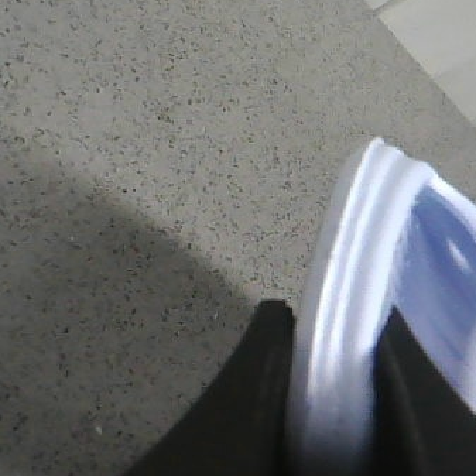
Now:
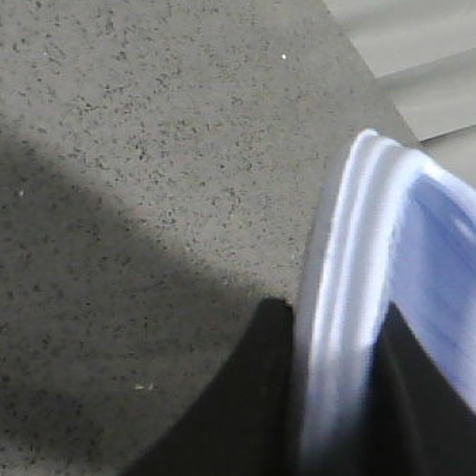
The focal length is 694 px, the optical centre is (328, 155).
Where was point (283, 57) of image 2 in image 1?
hidden
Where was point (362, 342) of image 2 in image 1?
moved
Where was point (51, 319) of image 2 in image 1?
hidden
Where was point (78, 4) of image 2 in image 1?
[250, 144]
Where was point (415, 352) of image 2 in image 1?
on the gripper
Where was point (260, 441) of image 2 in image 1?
on the gripper
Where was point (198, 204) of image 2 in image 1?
hidden
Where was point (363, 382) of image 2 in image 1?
moved
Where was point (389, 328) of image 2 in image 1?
on the gripper
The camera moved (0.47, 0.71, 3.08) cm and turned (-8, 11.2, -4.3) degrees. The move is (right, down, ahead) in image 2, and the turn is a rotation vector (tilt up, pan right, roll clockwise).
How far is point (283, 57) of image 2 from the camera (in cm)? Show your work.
Same point in image 1: hidden, so can't triangulate
Depth by eye ≈ 52.0 cm
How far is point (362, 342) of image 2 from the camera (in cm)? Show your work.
Same point in image 1: it moved, so can't triangulate
Depth by eye ≈ 9.7 cm
